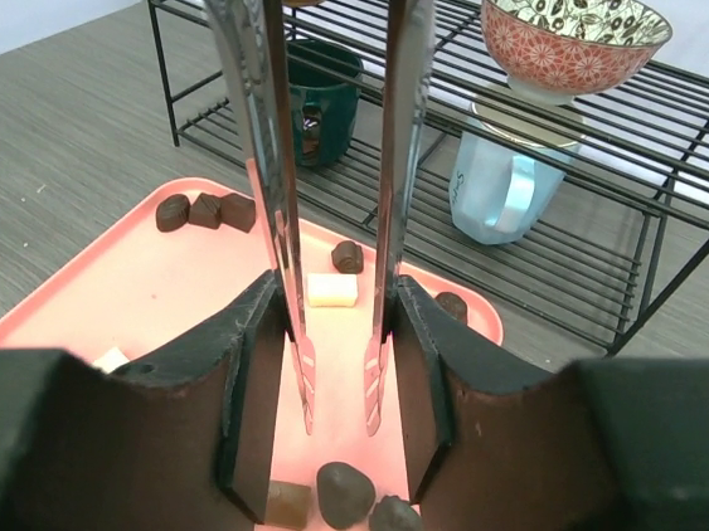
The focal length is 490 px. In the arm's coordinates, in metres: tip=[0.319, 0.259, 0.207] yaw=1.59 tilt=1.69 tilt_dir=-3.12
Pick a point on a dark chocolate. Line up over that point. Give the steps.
Dark chocolate: at (344, 490)
Going straight down, the gripper lands at: (320, 485)
Offset right in the image ≈ 0.012 m
Offset up in the image ≈ -0.002 m
Image right, in the arm's axes = (cos(yaw), sin(yaw)) = (cos(1.59), sin(1.59)) = (-0.019, 1.000)
Image up, in the arm's axes = (-sin(yaw), cos(yaw)) = (-1.000, -0.019)
Move = offset right × image right + offset up × image up = 0.012 × (-0.019, 1.000) + (-0.002) × (-1.000, -0.019) = (0.002, 0.012) m
Target = tip + move = (0.319, 0.259) + (0.002, 0.012) = (0.321, 0.271) m
Distance to move = √(0.002² + 0.012²) = 0.012 m
Lined up already (within 0.02 m)? 0.012 < 0.02, so yes
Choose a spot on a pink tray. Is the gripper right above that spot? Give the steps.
Pink tray: at (129, 292)
Going straight down, the gripper lands at: (320, 485)
Offset right in the image ≈ -0.145 m
Offset up in the image ≈ 0.133 m
Image right, in the arm's axes = (cos(yaw), sin(yaw)) = (cos(1.59), sin(1.59)) = (-0.019, 1.000)
Image up, in the arm's axes = (-sin(yaw), cos(yaw)) = (-1.000, -0.019)
Move = offset right × image right + offset up × image up = -0.145 × (-0.019, 1.000) + 0.133 × (-1.000, -0.019) = (-0.130, -0.148) m
Target = tip + move = (0.319, 0.259) + (-0.130, -0.148) = (0.189, 0.111) m
Distance to move = √((-0.130)² + (-0.148)²) = 0.197 m
Lined up (within 0.02 m)? 0.197 ≥ 0.02, so no
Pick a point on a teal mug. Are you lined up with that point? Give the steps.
Teal mug: at (325, 100)
Going straight down, the gripper lands at: (320, 485)
Offset right in the image ≈ -0.011 m
Offset up in the image ≈ 0.266 m
Image right, in the arm's axes = (cos(yaw), sin(yaw)) = (cos(1.59), sin(1.59)) = (-0.019, 1.000)
Image up, in the arm's axes = (-sin(yaw), cos(yaw)) = (-1.000, -0.019)
Move = offset right × image right + offset up × image up = -0.011 × (-0.019, 1.000) + 0.266 × (-1.000, -0.019) = (-0.266, -0.016) m
Target = tip + move = (0.319, 0.259) + (-0.266, -0.016) = (0.053, 0.243) m
Distance to move = √((-0.266)² + (-0.016)²) = 0.266 m
Lined up (within 0.02 m)? 0.266 ≥ 0.02, so no
